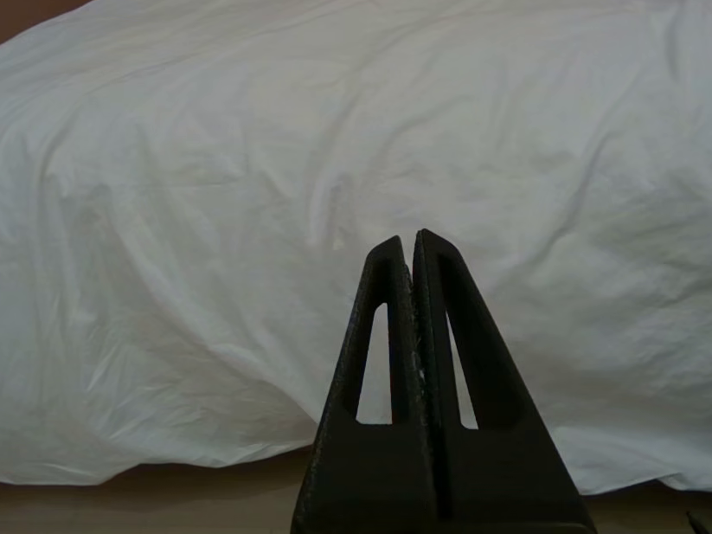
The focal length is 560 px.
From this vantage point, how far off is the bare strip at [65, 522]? Approx. 87.3 centimeters.
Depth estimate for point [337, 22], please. Approx. 69.1 centimeters.
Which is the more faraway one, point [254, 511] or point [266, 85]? Point [254, 511].
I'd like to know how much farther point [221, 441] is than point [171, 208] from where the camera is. Approx. 12.5 centimeters.
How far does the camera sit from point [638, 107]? Approx. 49.5 centimeters.
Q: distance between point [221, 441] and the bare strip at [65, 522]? Approx. 39.6 centimeters.
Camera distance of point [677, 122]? Approx. 48.3 centimeters.
